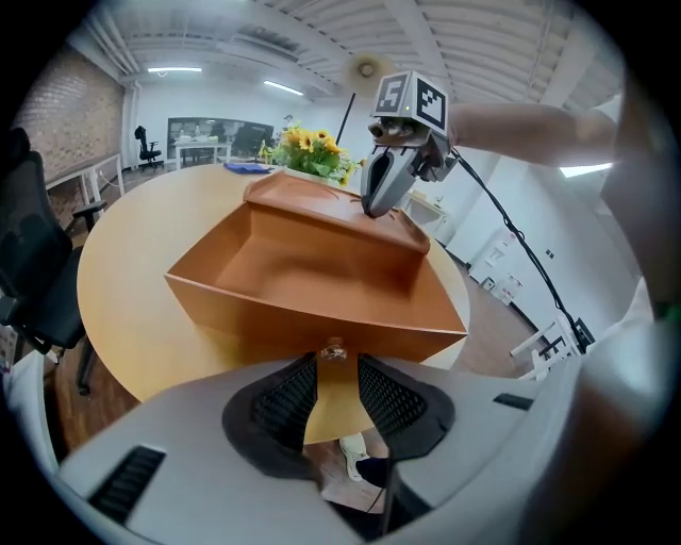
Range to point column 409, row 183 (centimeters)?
17.7 cm

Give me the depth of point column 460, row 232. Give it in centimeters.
259.3 cm

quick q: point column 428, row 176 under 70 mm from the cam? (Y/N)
N

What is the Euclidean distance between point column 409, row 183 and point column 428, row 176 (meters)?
0.042 m

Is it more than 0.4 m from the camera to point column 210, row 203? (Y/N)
N

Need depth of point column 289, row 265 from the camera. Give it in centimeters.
18.1 cm

